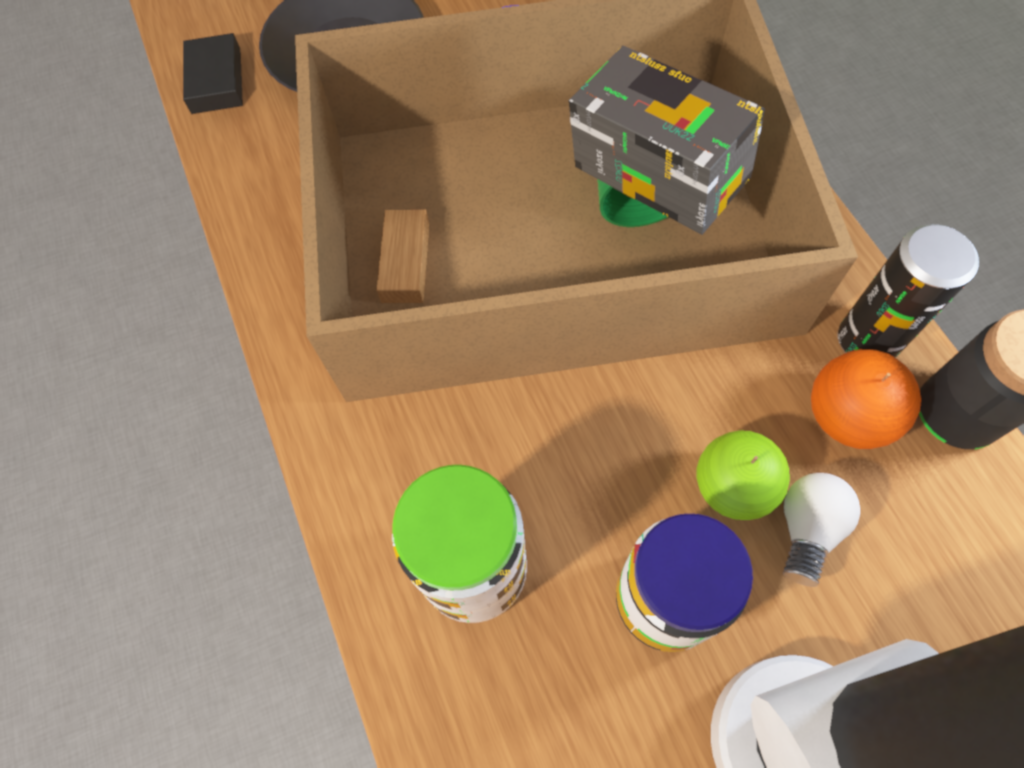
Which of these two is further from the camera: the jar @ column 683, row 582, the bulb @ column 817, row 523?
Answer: The bulb is the more distant one.
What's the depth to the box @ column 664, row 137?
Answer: 54.8 cm, roughly.
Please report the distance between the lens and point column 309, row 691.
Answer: Its depth is about 128.0 cm.
